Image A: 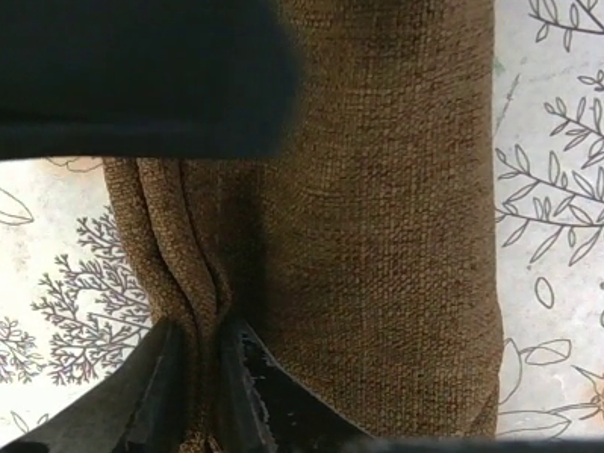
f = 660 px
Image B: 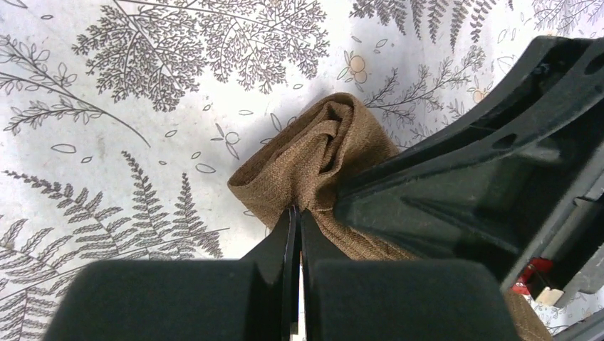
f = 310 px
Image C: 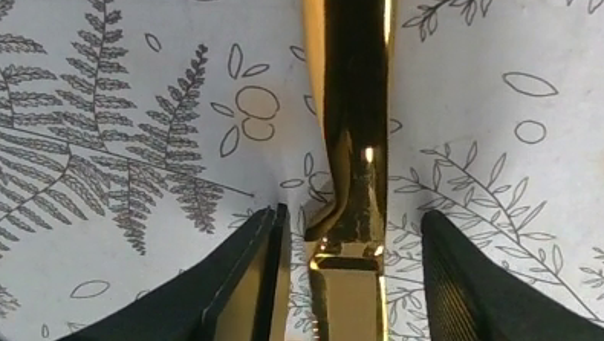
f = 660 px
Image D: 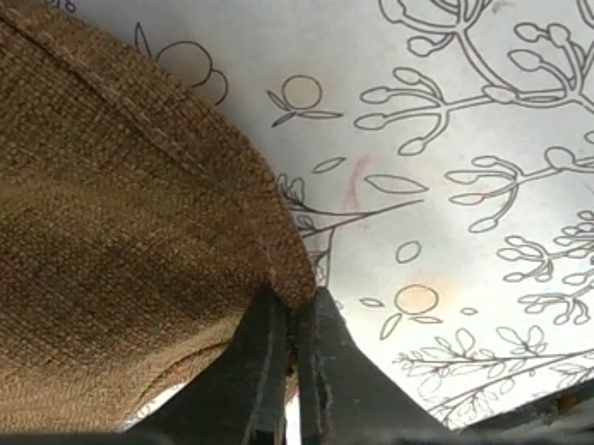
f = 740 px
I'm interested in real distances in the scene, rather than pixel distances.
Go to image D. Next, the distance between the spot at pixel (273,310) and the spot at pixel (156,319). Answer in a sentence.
Measured in 3D, the distance from the spot at pixel (273,310) to the spot at pixel (156,319) is 3.0cm.
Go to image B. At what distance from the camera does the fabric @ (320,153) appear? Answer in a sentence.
From where the picture was taken, the fabric @ (320,153) is about 14.8cm away.
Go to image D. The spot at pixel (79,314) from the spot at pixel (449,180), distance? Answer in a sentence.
The direct distance between the spot at pixel (79,314) and the spot at pixel (449,180) works out to 7.4cm.
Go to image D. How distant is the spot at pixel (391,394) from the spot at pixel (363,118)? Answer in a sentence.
The estimated distance from the spot at pixel (391,394) to the spot at pixel (363,118) is 5.6cm.
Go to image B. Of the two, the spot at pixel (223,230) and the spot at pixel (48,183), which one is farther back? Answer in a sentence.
Between the spot at pixel (223,230) and the spot at pixel (48,183), the greater distance from the camera belongs to the spot at pixel (223,230).
